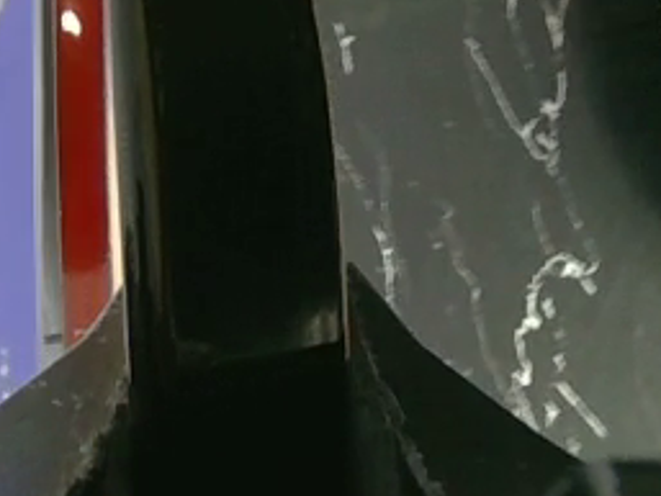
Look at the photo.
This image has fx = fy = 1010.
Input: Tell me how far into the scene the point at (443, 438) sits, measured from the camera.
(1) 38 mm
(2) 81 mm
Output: 2
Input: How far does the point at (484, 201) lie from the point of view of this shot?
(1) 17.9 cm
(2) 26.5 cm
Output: 2
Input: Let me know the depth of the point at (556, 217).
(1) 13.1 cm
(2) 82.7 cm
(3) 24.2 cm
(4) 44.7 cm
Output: 3
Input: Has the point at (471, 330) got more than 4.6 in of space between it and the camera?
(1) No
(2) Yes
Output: 2
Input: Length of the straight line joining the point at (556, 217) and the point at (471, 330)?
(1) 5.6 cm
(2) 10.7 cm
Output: 1
